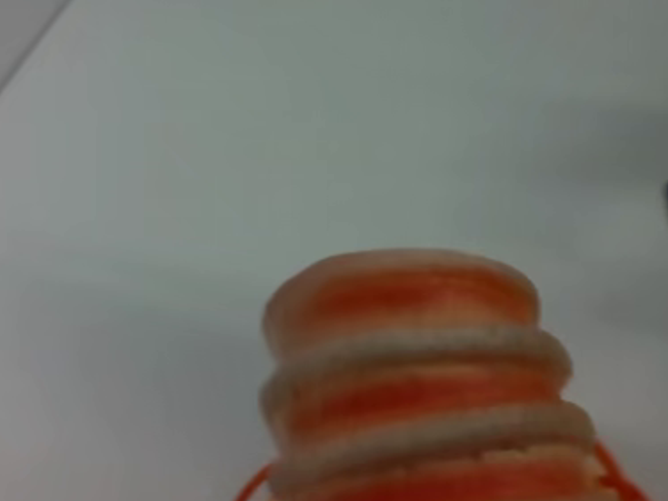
(1) Distance of the point at <160, 334> from the lens (centimetres)? Round it.
Solution: Its depth is about 42cm.
(2) Please determine how far apart the point at <54, 22> and the point at <116, 395> are. Use centimetres. Round it.
Solution: Roughly 24cm.
(3) From where this photo was taken, how far away is the point at <54, 22> (centimetres)? Round it.
Solution: It's roughly 55cm from the lens.
(4) Distance of the point at <116, 395> from the lens (centimetres)? Round it.
Solution: About 40cm from the camera.
